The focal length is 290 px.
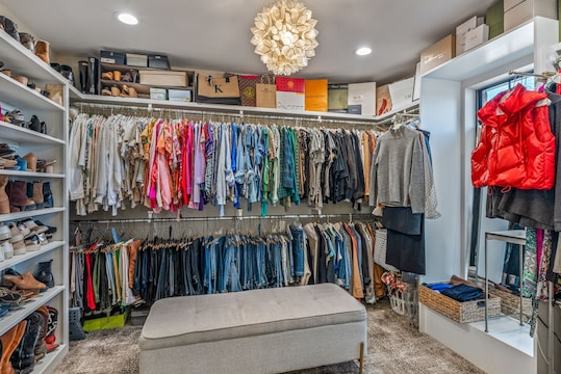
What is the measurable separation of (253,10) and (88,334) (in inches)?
124

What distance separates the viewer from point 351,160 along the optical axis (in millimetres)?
3072

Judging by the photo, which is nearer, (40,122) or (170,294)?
(40,122)

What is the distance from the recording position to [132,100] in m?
2.92

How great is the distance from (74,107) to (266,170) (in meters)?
2.04

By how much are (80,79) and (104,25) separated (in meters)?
0.78

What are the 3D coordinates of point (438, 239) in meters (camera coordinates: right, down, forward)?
(1.47, 0.49, 2.70)

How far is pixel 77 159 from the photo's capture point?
2.60m

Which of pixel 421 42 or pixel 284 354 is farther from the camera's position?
pixel 421 42

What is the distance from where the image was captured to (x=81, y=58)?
3.12 m

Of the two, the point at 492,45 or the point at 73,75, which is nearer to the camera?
the point at 492,45

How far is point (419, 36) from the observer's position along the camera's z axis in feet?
8.60

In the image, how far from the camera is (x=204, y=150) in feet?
9.19

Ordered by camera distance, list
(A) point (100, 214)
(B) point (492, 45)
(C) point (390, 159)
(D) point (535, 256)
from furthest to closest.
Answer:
(A) point (100, 214)
(C) point (390, 159)
(B) point (492, 45)
(D) point (535, 256)

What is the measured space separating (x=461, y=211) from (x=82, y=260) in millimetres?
3553

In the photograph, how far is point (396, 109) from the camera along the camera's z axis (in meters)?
3.21

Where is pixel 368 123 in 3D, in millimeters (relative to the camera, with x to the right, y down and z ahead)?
(1112, -801, 3673)

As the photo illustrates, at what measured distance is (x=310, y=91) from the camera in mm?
3476

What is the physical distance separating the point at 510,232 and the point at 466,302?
26.2 inches

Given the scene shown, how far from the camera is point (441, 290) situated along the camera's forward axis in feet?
8.08

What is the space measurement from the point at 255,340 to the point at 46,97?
7.41ft

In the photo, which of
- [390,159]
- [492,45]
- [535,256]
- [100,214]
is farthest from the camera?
[100,214]

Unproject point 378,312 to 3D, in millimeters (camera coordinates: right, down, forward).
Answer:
(1043, 1333, 3109)
